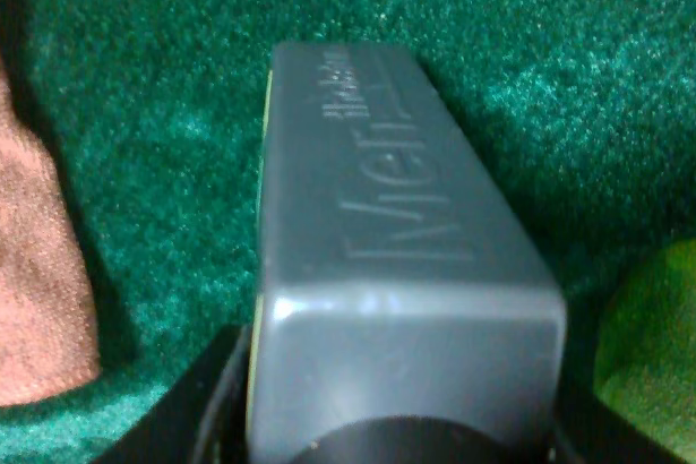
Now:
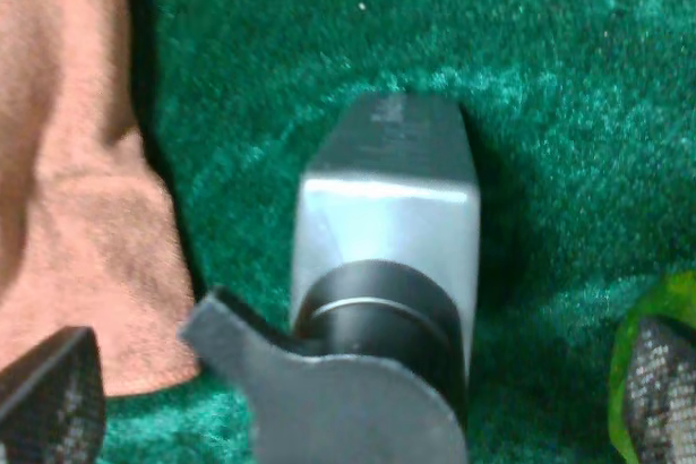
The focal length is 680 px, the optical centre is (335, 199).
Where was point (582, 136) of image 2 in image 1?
[562, 78]
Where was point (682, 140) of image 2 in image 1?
[683, 80]
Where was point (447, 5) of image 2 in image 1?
out of view
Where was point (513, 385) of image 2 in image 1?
hidden
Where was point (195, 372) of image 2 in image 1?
[92, 375]
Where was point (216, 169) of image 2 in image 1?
[110, 125]
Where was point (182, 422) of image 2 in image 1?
[89, 427]
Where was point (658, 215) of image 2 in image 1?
[652, 173]
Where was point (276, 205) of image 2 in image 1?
[188, 170]
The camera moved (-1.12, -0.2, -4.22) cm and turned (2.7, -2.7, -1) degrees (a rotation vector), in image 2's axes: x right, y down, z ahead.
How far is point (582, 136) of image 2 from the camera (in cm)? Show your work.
Same point in image 1: (562, 78)
Lens distortion: small
With the camera's turn undone = (562, 78) rotated by (-2.7, 2.7, 1) degrees = (598, 113)
Parallax in y = 113 − 136 = -23 px
Pixels from centre = 113 − 199 = -86 px
Depth = (focal length × move down − pixels from centre × move ahead) / parallax = (680 × (-0.2) − (-86) × (-4.22)) / (-23) = (-136 − 362.92) / (-23) = -498.92 / (-23) = 21.7 cm
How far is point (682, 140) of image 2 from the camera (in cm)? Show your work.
Same point in image 1: (683, 80)
Lens distortion: small
With the camera's turn undone = (683, 80) rotated by (-2.7, 2.7, 1) degrees = (724, 117)
Parallax in x = 724 − 682 = 42 px
Pixels from centre = 724 − 335 = 389 px
Depth = (focal length × move right − pixels from centre × move ahead) / parallax = (680 × (-1.12) − 389 × (-4.22)) / 42 = (-761.6 − (-1641.58)) / 42 = 879.98 / 42 = 21.0 cm
